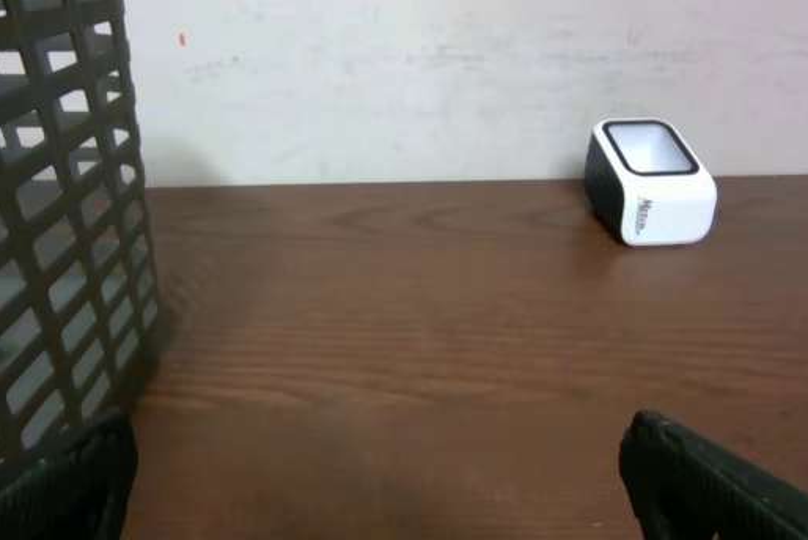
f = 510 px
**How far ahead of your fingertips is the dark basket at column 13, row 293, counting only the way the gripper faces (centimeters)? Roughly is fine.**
Approx. 11 centimeters

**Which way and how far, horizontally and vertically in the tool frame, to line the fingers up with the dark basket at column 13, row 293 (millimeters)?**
Left by 149 millimeters; down by 34 millimeters

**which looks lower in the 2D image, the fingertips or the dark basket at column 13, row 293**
The fingertips

